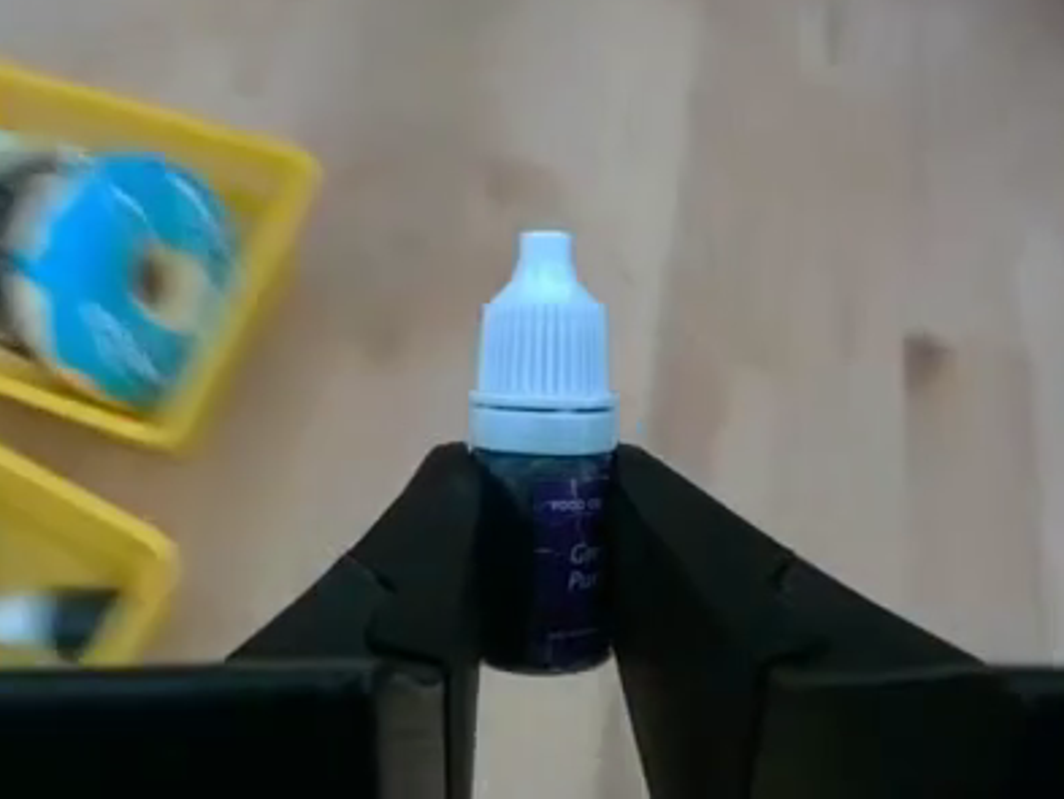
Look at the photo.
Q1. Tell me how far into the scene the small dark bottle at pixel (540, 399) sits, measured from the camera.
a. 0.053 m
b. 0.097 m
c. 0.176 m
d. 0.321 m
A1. b

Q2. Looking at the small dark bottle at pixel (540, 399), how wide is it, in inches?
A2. 0.6 in

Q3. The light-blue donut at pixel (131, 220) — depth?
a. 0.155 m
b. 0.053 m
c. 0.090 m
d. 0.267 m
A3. d

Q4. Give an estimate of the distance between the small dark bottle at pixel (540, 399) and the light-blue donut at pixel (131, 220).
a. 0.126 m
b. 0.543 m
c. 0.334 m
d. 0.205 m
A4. d

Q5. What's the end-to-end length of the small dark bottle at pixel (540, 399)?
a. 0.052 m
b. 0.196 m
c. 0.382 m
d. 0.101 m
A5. a

